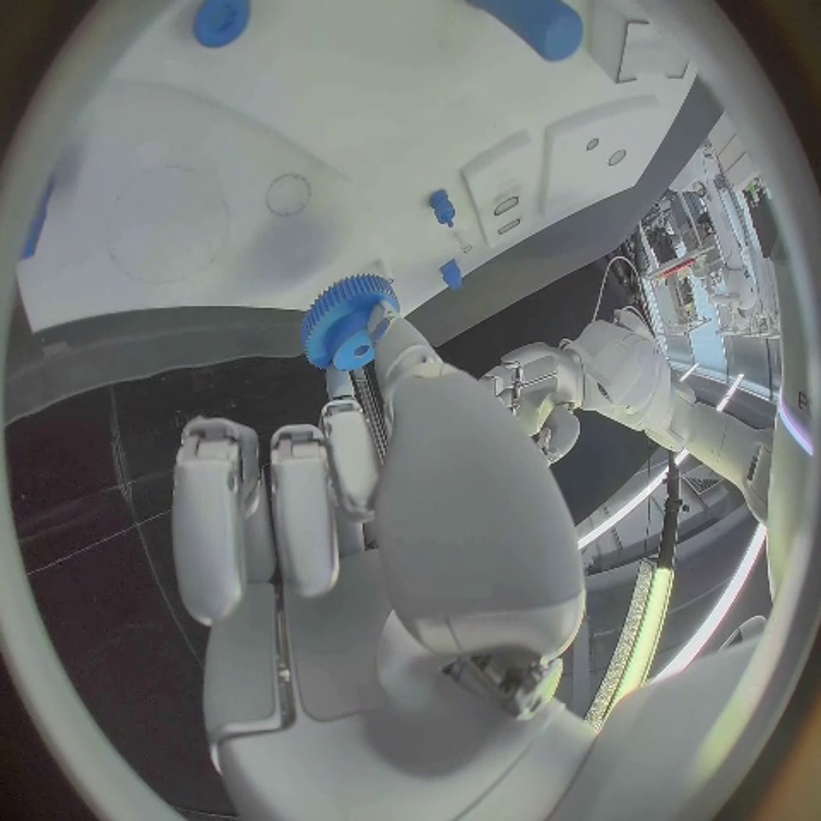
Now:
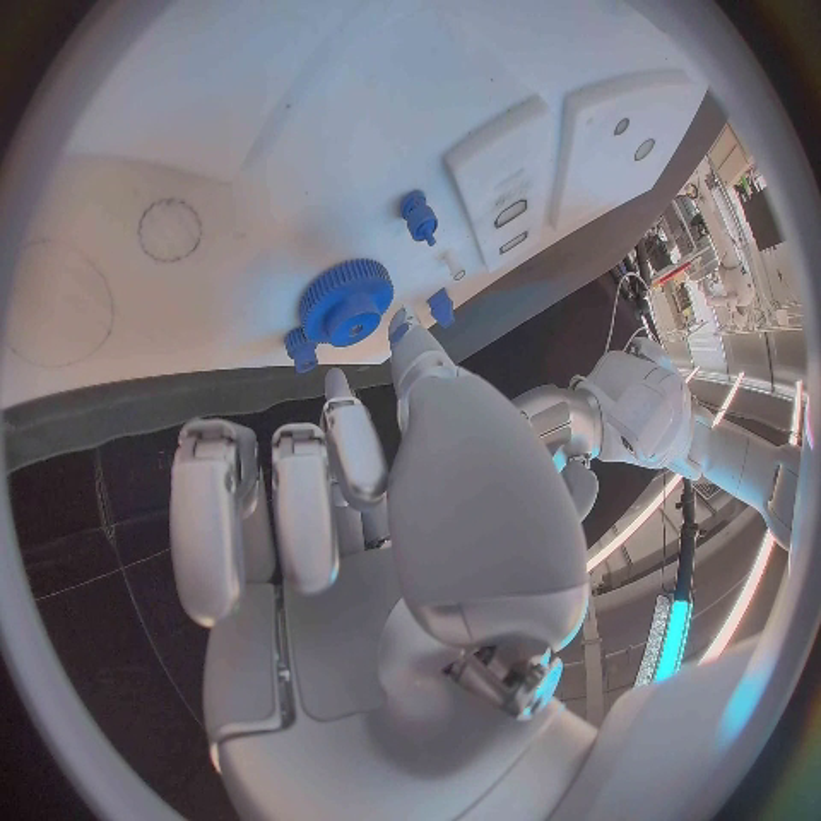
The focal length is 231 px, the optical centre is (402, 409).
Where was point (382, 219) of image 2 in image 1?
[415, 208]
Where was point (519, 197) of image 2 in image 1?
[512, 195]
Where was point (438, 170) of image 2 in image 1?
[457, 178]
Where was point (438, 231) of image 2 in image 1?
[455, 217]
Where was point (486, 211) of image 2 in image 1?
[488, 204]
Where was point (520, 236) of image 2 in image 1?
[514, 222]
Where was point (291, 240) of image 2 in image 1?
[357, 216]
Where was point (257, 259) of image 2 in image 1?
[333, 226]
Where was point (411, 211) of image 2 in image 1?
[438, 203]
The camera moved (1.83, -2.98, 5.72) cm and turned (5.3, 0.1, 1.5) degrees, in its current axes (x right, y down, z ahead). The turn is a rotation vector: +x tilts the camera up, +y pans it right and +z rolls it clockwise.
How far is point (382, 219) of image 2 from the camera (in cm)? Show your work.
Match in image 1: (415, 208)
Lens distortion: too large to triangulate
Depth by eye ≈ 10.7 cm
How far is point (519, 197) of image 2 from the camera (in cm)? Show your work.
Match in image 1: (512, 195)
Lens distortion: too large to triangulate
Depth by eye ≈ 12.0 cm
